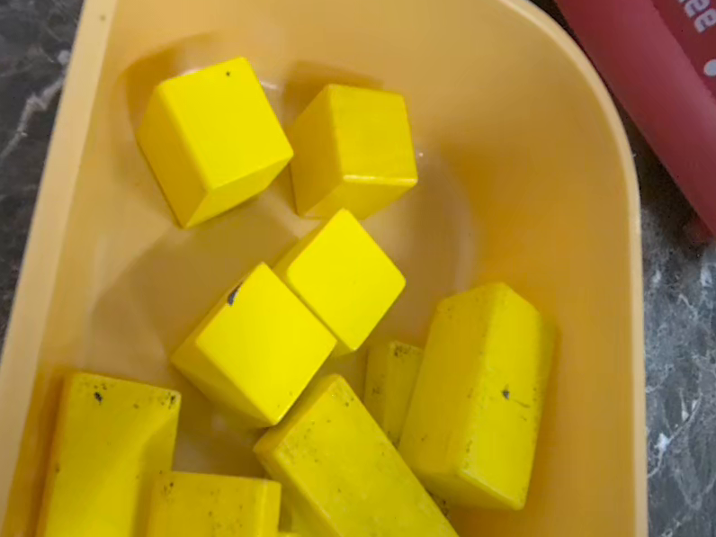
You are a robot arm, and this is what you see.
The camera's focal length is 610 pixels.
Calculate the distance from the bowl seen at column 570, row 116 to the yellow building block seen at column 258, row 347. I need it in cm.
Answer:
12.4 centimeters
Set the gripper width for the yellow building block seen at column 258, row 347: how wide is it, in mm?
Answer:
35 millimeters
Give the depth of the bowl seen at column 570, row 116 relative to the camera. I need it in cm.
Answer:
19.3 centimeters
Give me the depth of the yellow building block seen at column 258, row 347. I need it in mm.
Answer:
161 millimeters
